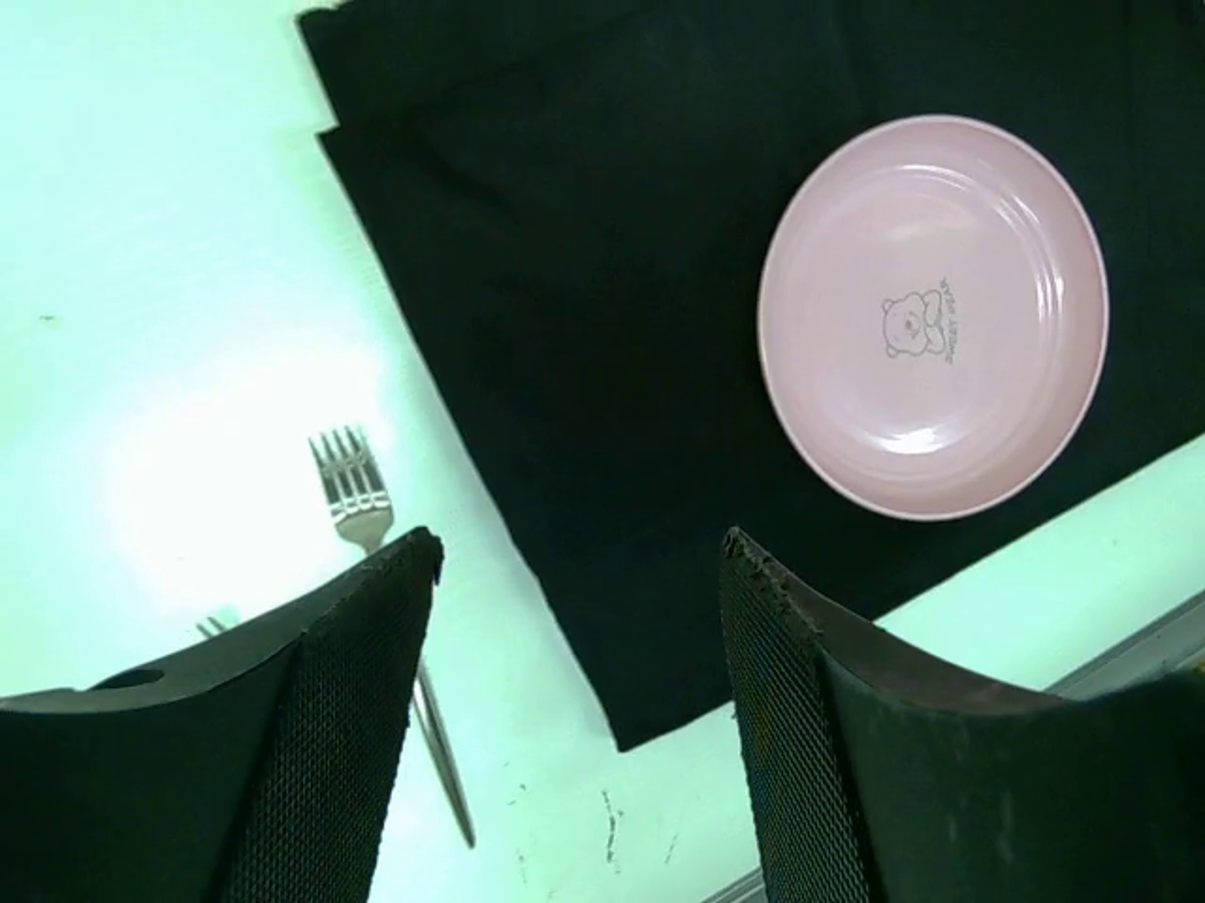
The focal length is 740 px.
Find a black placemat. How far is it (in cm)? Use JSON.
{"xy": [571, 207], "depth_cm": 34.8}
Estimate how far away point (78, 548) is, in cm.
32.5
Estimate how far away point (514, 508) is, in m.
0.35
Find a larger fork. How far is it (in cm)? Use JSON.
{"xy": [362, 508], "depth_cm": 34.7}
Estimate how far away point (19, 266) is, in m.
0.31
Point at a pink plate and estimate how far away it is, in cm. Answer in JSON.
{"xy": [934, 309], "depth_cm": 39.3}
